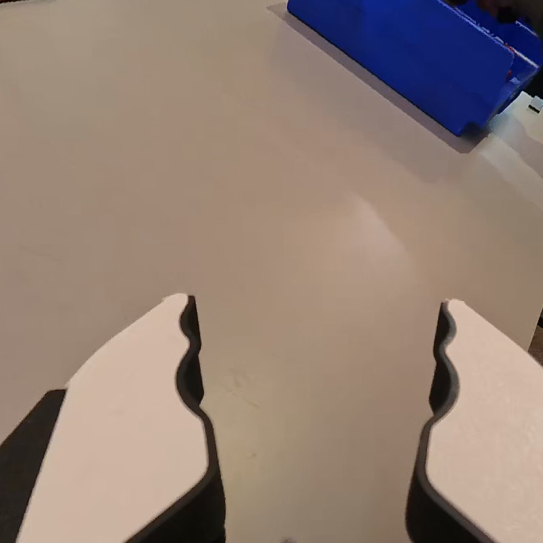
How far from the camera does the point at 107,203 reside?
32.6cm

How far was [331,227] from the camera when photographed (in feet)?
1.214

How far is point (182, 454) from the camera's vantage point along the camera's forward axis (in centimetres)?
7.4

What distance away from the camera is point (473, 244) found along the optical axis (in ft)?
1.335

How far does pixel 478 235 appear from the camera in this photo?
41.9 cm

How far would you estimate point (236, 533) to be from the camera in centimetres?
20.7

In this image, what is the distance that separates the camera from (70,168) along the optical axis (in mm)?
338

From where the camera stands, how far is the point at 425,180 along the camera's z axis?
1.483 feet
